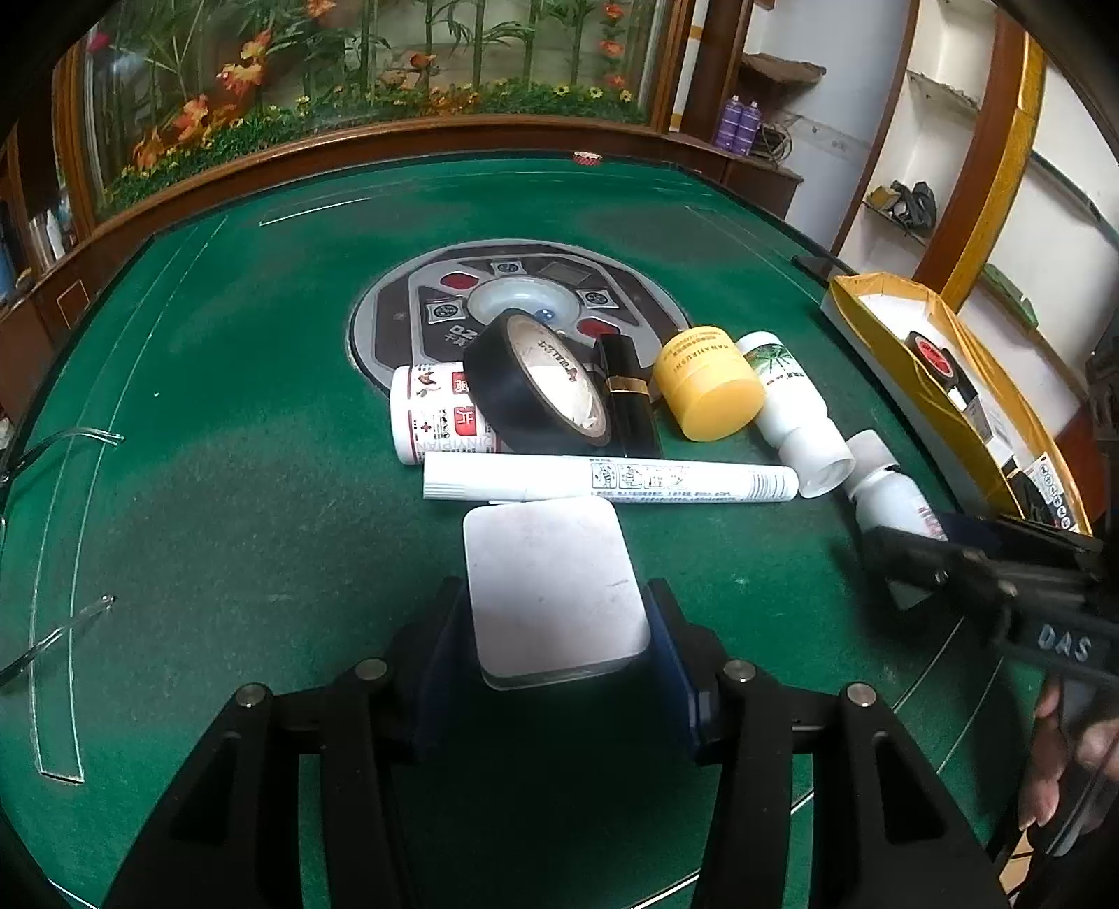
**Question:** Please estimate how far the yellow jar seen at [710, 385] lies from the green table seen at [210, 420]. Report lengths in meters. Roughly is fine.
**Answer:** 0.22 meters

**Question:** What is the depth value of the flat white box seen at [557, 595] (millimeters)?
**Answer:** 107 millimeters

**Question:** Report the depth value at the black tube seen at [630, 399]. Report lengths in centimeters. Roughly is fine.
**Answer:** 16 centimeters

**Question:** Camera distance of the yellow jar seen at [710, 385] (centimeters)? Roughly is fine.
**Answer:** 15 centimeters

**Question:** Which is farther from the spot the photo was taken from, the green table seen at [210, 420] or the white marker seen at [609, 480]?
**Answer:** the green table

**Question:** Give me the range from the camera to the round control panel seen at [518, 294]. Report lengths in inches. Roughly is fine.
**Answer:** 9 inches

